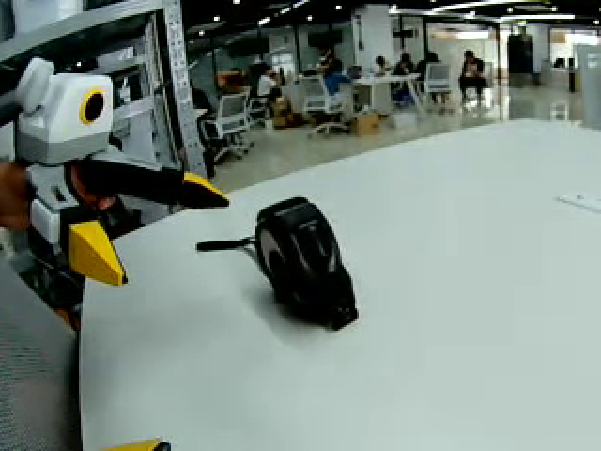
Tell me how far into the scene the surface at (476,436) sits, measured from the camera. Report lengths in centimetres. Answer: 17.4 cm
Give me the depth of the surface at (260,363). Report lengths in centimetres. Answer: 27.4 cm
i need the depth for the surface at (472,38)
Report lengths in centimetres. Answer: 493.2 cm
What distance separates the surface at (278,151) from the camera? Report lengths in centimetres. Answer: 460.3 cm
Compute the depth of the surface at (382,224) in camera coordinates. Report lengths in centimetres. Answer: 45.1 cm
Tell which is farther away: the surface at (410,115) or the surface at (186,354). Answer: the surface at (410,115)
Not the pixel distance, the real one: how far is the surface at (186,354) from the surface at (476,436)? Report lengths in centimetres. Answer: 22.3 cm
